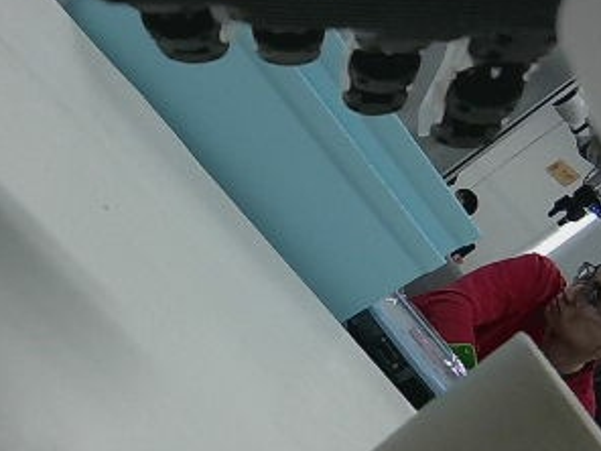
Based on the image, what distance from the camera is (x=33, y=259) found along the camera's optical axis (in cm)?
28.8

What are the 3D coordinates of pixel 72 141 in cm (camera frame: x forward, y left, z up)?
(39.9, 9.7, 3.6)

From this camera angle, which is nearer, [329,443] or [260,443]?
[260,443]

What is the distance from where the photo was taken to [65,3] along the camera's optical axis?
1.849ft

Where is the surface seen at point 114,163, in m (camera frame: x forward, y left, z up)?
(0.437, 0.086, 0.029)

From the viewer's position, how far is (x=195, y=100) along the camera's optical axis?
600 mm

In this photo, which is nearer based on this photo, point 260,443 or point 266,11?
point 266,11

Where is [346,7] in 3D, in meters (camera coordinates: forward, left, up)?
(0.088, -0.004, 0.020)

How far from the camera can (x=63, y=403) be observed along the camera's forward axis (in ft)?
0.803

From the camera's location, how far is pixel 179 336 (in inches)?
14.03

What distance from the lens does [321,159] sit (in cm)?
62.9

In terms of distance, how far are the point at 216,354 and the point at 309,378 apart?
118mm

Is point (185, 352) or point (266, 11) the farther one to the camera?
point (185, 352)

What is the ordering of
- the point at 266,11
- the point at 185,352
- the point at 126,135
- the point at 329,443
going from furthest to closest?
the point at 126,135 → the point at 329,443 → the point at 185,352 → the point at 266,11

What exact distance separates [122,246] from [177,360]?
0.184 ft

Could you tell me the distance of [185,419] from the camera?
0.308m

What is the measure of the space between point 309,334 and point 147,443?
0.292 metres

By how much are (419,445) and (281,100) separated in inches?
17.38

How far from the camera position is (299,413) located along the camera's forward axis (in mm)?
431

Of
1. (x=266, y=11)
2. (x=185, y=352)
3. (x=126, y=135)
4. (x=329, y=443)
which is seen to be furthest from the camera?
(x=126, y=135)

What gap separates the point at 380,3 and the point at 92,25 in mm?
512

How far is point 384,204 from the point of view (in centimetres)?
65.1

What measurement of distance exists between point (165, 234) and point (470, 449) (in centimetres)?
27.2
